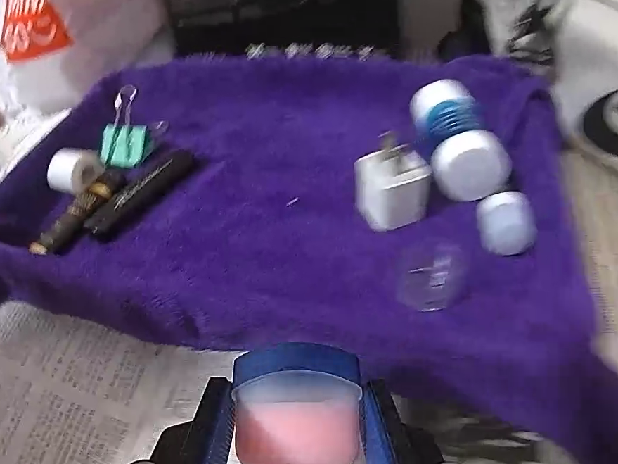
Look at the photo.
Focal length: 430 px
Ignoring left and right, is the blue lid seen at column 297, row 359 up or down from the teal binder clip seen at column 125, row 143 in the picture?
Down.

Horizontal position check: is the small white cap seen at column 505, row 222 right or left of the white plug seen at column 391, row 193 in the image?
Right.

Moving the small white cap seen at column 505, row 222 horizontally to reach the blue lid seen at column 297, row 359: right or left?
Left.

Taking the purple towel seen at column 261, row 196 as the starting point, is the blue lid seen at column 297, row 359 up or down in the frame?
Down.

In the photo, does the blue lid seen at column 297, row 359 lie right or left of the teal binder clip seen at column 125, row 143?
Right.

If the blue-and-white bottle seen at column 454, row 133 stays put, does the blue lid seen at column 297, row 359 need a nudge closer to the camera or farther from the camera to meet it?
Farther.

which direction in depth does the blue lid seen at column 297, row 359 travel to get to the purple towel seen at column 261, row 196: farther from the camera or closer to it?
Farther.

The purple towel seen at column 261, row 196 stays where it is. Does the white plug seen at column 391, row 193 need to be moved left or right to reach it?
Left.

